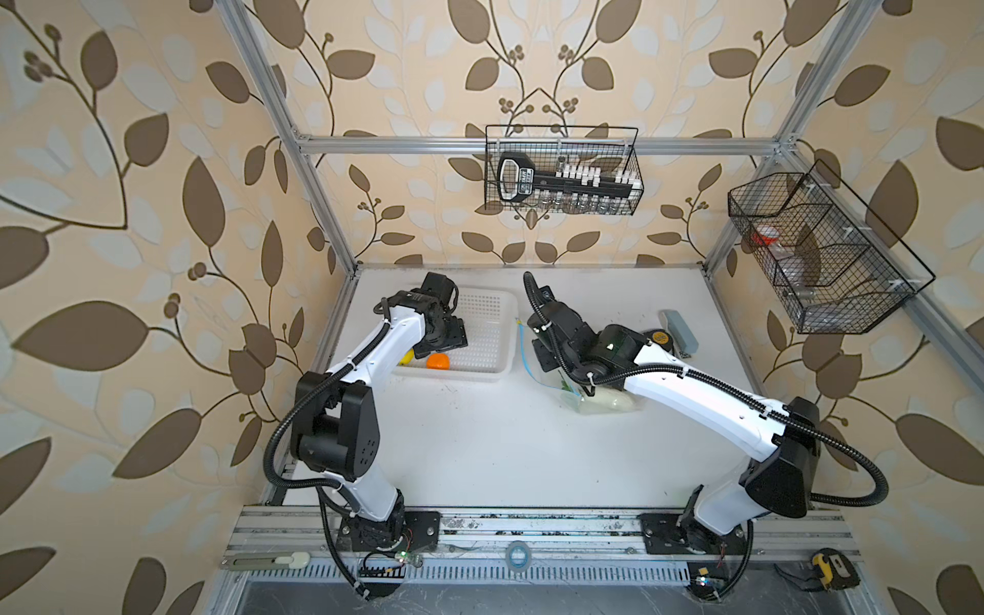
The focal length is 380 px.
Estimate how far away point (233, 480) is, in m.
0.763
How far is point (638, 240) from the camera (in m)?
1.197
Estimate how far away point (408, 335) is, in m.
0.589
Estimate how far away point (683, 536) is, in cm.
73.3
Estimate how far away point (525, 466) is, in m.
0.839
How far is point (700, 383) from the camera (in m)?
0.472
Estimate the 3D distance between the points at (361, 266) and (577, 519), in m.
0.991
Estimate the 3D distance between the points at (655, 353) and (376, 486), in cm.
47.0
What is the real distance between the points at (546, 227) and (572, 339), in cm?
65.7
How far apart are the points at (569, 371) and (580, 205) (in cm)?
48.6
